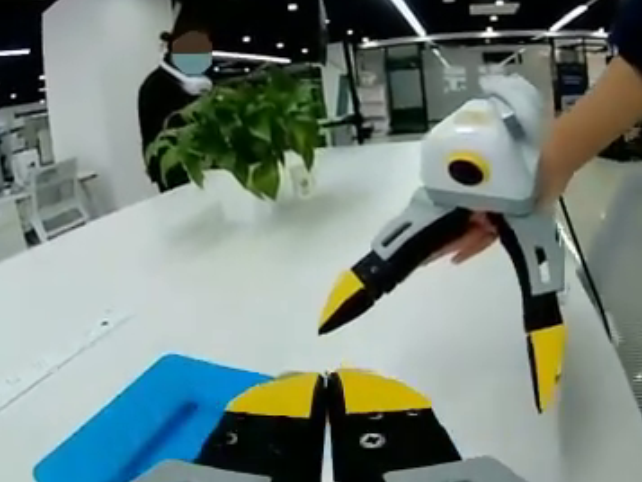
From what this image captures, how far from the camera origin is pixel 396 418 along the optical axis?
0.081 metres

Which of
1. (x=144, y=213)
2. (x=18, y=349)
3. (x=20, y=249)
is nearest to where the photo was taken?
(x=18, y=349)

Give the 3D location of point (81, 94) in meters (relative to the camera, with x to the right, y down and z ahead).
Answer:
(-2.092, -1.211, 2.635)

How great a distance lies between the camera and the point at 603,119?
225 mm

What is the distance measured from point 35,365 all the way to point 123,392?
220 mm

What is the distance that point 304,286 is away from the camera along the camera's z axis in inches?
19.89

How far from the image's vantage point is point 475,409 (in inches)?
10.26

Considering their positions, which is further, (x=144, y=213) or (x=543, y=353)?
(x=144, y=213)

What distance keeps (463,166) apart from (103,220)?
1093 millimetres

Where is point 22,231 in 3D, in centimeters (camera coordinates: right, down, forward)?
(-201.3, -0.3, 198.1)

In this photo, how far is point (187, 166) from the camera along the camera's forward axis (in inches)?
29.30

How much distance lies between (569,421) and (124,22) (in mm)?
3769

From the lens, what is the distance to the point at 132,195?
2.925 meters

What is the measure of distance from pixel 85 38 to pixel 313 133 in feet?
9.972

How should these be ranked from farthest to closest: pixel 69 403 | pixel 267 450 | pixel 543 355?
pixel 69 403
pixel 543 355
pixel 267 450

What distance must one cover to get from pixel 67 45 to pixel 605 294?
3.913m

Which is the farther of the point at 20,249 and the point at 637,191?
the point at 20,249

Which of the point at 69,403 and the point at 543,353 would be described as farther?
the point at 69,403

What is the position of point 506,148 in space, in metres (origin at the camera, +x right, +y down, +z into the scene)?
(0.107, -0.051, 0.195)

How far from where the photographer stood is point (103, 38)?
2.500 metres

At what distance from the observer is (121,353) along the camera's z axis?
1.244ft

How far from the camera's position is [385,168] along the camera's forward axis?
48.71 inches

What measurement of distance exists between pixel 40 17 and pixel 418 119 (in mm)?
5301
